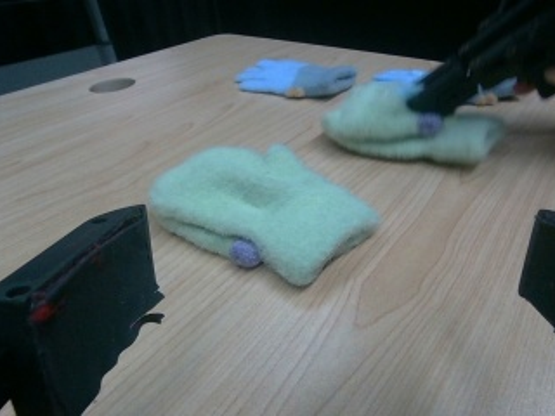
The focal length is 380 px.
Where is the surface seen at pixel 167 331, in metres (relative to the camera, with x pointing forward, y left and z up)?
(0.158, 0.045, -0.051)

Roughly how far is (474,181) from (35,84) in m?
1.77

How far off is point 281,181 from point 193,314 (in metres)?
0.08

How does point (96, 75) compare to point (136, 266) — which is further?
point (96, 75)

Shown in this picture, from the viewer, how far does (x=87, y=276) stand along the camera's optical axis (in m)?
0.07

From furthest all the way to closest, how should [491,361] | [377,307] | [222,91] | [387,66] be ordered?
1. [387,66]
2. [222,91]
3. [377,307]
4. [491,361]

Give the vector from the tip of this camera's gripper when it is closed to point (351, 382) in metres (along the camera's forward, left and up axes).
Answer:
(0.020, -0.009, -0.055)

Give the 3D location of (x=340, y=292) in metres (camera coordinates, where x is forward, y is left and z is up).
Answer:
(0.166, -0.028, -0.037)

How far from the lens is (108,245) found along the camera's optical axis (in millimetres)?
77

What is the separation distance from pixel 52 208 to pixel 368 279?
0.639 ft

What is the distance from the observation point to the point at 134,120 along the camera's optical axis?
13.62 inches

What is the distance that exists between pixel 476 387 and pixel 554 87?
182 millimetres

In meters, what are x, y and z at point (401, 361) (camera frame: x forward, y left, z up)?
(0.137, -0.046, -0.057)

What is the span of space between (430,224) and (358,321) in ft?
0.25

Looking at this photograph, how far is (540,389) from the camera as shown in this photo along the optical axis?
123 mm

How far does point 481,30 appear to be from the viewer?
24.1cm

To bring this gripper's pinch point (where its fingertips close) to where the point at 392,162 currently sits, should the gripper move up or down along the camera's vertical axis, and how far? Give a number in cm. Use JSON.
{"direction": "up", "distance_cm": 3.9}

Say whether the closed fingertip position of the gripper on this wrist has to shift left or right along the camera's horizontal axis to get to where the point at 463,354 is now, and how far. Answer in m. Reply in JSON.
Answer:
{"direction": "right", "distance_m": 0.053}

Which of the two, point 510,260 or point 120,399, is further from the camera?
point 510,260

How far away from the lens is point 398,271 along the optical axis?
17.3 cm

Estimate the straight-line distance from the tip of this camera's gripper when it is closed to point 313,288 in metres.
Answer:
0.06

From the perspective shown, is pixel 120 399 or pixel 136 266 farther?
pixel 120 399

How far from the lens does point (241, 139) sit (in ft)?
0.98

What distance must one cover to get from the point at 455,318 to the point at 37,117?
1.302 ft

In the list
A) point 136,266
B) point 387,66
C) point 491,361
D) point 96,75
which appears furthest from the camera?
point 96,75

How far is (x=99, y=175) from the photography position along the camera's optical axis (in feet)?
0.88

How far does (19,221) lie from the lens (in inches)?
9.13
